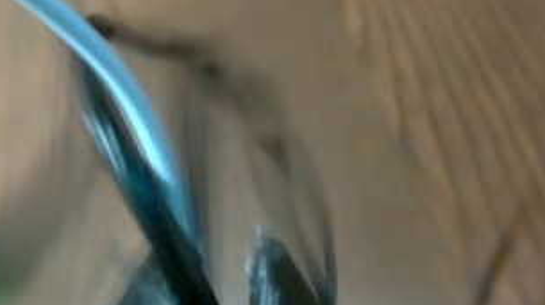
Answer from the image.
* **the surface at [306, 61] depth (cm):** 42.4
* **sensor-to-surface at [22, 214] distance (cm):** 47.8
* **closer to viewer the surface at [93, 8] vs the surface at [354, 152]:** surface at [354, 152]
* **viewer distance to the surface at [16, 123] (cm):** 53.3
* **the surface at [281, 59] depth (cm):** 43.3
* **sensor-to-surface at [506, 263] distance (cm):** 31.8
